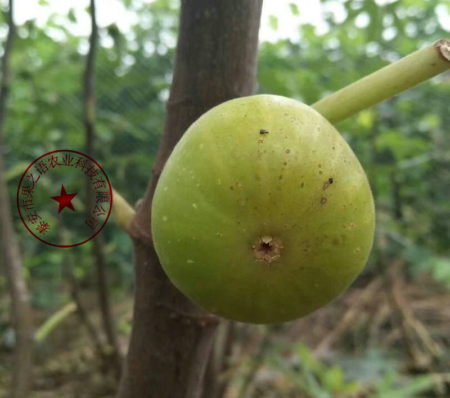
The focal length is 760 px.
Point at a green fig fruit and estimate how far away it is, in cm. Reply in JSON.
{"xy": [261, 211], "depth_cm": 18.0}
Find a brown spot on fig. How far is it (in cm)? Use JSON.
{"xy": [267, 249], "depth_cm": 18.3}
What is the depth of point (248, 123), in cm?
18.2
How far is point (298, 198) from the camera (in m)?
0.179
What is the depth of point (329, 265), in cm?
18.2
